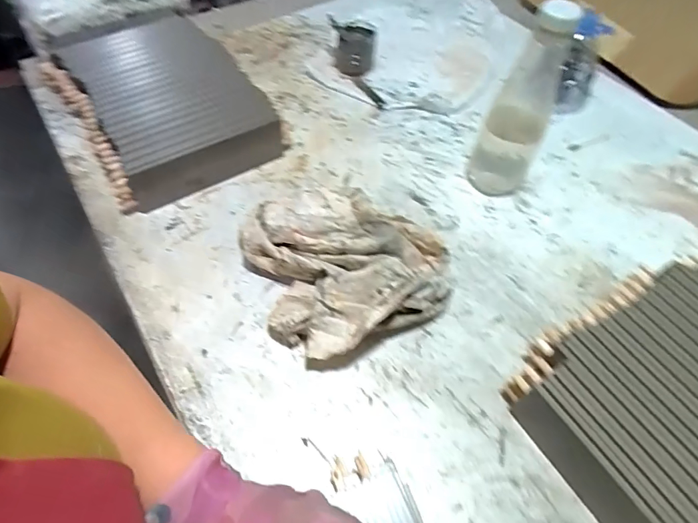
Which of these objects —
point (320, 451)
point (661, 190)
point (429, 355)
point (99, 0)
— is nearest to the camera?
point (320, 451)

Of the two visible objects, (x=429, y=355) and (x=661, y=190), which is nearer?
(x=429, y=355)

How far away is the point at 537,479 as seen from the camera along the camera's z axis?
1.333 ft

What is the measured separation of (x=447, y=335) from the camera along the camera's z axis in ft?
1.60

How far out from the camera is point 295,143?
67.5 centimetres

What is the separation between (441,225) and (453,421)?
0.838 feet

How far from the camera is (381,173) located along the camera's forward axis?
638 mm

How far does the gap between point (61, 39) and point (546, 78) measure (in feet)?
2.40

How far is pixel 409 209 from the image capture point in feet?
1.97

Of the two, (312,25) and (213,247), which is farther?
(312,25)

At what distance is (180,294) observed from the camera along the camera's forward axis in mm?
505

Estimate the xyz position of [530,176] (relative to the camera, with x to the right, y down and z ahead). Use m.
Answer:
(0.257, -0.121, 0.643)

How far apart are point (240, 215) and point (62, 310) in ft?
0.91

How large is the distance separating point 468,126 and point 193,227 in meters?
0.44

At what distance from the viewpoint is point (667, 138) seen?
0.68 metres

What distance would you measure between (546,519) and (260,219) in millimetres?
408

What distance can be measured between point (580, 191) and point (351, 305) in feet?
1.26

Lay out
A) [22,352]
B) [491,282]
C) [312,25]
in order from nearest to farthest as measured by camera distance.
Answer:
[22,352]
[491,282]
[312,25]

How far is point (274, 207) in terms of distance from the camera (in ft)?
1.69

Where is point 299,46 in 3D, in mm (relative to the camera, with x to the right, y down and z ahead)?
(-96, -414, 865)

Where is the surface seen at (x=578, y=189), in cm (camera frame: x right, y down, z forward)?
(31.4, -9.9, 62.2)

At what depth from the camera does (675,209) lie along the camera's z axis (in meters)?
0.60
